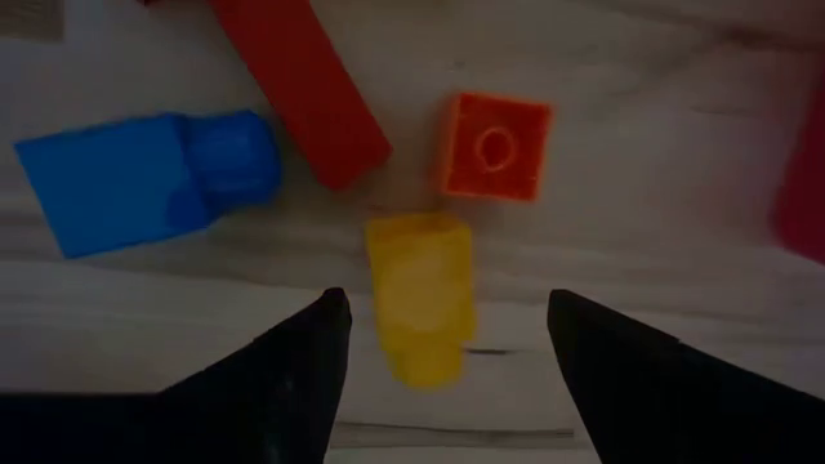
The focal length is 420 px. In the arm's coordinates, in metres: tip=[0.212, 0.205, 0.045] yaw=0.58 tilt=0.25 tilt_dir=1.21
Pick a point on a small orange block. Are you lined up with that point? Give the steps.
Small orange block: pixel (496, 146)
Going straight down, the gripper lands at: (432, 281)
Gap right in the picture ≈ 0.022 m
Gap up in the picture ≈ 0.042 m
Picture right, in the arm's axes = (cos(yaw), sin(yaw)) = (cos(0.58), sin(0.58)) = (0.836, 0.548)
Picture up, in the arm's axes = (-sin(yaw), cos(yaw)) = (-0.548, 0.836)
Move = gap right × picture right + gap up × picture up = 0.022 × (0.836, 0.548) + 0.042 × (-0.548, 0.836) = (-0.005, 0.047) m
Target = tip + move = (0.212, 0.205) + (-0.005, 0.047) = (0.207, 0.252) m
Distance to move = √((-0.005)² + 0.047²) = 0.047 m
Lined up (within 0.02 m)? 0.047 ≥ 0.02, so no
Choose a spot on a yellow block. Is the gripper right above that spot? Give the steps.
Yellow block: pixel (419, 295)
Going straight down, the gripper lands at: (432, 281)
Gap right in the picture ≈ -0.004 m
Gap up in the picture ≈ -0.004 m
Picture right, in the arm's axes = (cos(yaw), sin(yaw)) = (cos(0.58), sin(0.58)) = (0.836, 0.548)
Picture up, in the arm's axes = (-sin(yaw), cos(yaw)) = (-0.548, 0.836)
Move = gap right × picture right + gap up × picture up = -0.004 × (0.836, 0.548) + (-0.004) × (-0.548, 0.836) = (-0.001, -0.006) m
Target = tip + move = (0.212, 0.205) + (-0.001, -0.006) = (0.211, 0.199) m
Distance to move = √((-0.001)² + (-0.006)²) = 0.006 m
Lined up (within 0.02 m)? 0.006 < 0.02, so yes
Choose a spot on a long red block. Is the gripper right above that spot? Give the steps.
Long red block: pixel (303, 84)
Going straight down, the gripper lands at: (432, 281)
Gap right in the picture ≈ -0.037 m
Gap up in the picture ≈ 0.060 m
Picture right, in the arm's axes = (cos(yaw), sin(yaw)) = (cos(0.58), sin(0.58)) = (0.836, 0.548)
Picture up, in the arm's axes = (-sin(yaw), cos(yaw)) = (-0.548, 0.836)
Move = gap right × picture right + gap up × picture up = -0.037 × (0.836, 0.548) + 0.060 × (-0.548, 0.836) = (-0.064, 0.030) m
Target = tip + move = (0.212, 0.205) + (-0.064, 0.030) = (0.148, 0.235) m
Distance to move = √((-0.064)² + 0.030²) = 0.071 m
Lined up (within 0.02 m)? 0.071 ≥ 0.02, so no
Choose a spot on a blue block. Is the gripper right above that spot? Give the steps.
Blue block: pixel (147, 174)
Going straight down, the gripper lands at: (432, 281)
Gap right in the picture ≈ -0.077 m
Gap up in the picture ≈ 0.035 m
Picture right, in the arm's axes = (cos(yaw), sin(yaw)) = (cos(0.58), sin(0.58)) = (0.836, 0.548)
Picture up, in the arm's axes = (-sin(yaw), cos(yaw)) = (-0.548, 0.836)
Move = gap right × picture right + gap up × picture up = -0.077 × (0.836, 0.548) + 0.035 × (-0.548, 0.836) = (-0.084, -0.013) m
Target = tip + move = (0.212, 0.205) + (-0.084, -0.013) = (0.128, 0.192) m
Distance to move = √((-0.084)² + (-0.013)²) = 0.085 m
Lined up (within 0.02 m)? 0.085 ≥ 0.02, so no
